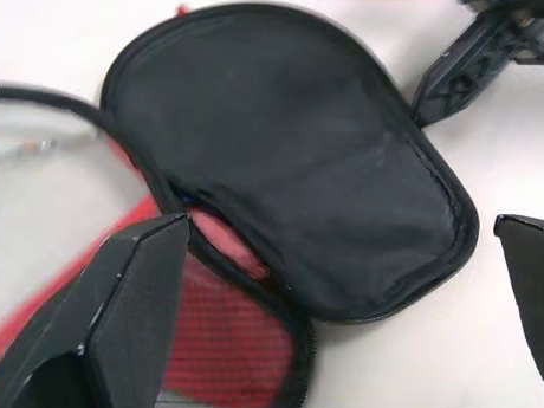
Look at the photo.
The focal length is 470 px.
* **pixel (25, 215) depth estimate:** 24.2 centimeters
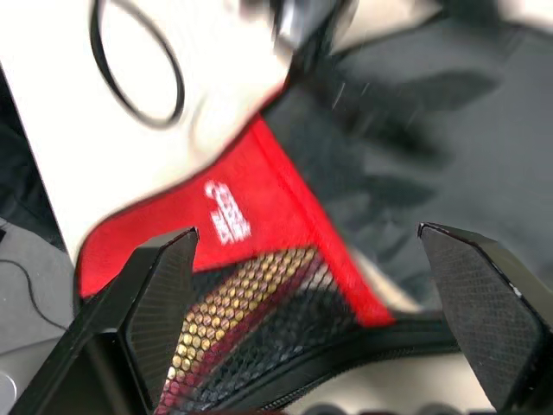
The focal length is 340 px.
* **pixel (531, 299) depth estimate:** 6.3 centimeters
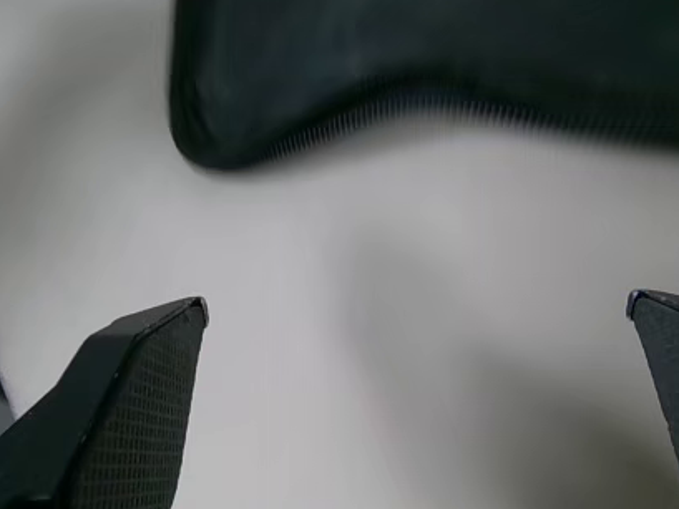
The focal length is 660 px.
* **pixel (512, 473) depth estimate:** 11.2 centimeters
